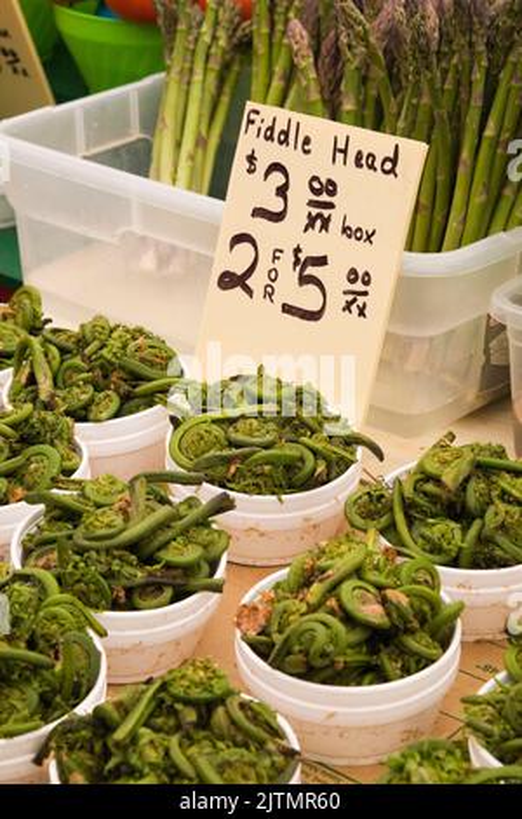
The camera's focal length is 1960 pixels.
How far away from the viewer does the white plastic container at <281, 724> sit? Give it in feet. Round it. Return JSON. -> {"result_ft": 3}
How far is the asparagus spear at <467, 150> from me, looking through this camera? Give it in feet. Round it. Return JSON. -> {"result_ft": 4}
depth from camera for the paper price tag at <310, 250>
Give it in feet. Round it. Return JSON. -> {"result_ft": 4}
